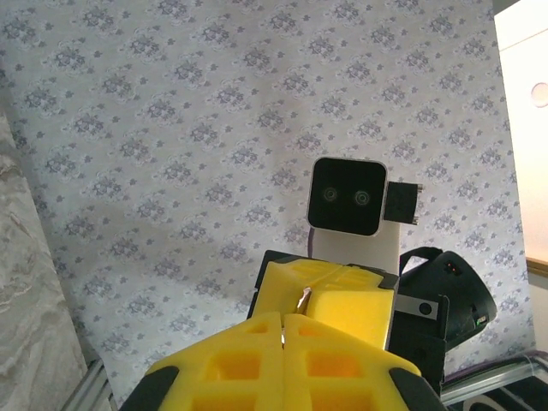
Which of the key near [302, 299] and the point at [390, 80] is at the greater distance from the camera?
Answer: the point at [390, 80]
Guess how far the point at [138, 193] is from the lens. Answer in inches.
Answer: 24.6 inches
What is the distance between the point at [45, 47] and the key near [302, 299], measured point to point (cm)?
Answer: 69.8 centimetres
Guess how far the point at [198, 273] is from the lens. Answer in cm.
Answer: 65.6 centimetres
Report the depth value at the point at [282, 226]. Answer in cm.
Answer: 67.6 centimetres
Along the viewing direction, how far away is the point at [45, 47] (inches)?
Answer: 22.7 inches
